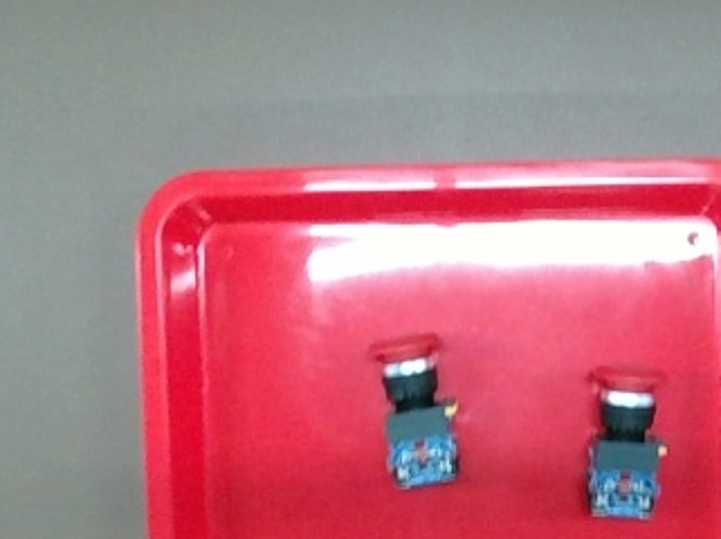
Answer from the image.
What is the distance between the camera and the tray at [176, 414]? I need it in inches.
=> 18.6
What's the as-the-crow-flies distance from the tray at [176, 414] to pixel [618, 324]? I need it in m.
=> 0.243
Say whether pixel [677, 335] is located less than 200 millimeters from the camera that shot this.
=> Nope
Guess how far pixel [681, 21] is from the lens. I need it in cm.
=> 46.9
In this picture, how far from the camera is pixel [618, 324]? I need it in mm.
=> 462
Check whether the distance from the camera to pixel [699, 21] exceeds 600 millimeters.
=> Nope
